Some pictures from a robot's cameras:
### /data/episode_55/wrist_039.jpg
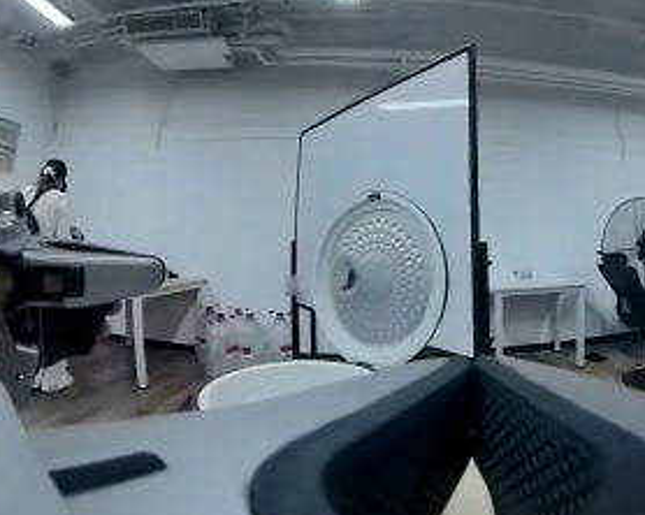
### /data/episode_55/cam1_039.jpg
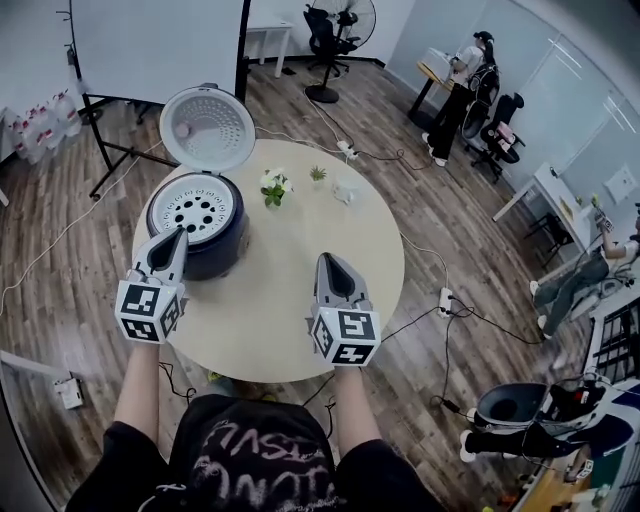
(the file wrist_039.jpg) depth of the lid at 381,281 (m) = 0.53
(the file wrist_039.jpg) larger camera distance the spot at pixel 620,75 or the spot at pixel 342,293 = spot at pixel 620,75
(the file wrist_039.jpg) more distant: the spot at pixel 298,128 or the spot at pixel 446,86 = spot at pixel 298,128
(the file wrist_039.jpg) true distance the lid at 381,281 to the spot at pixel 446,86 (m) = 0.68
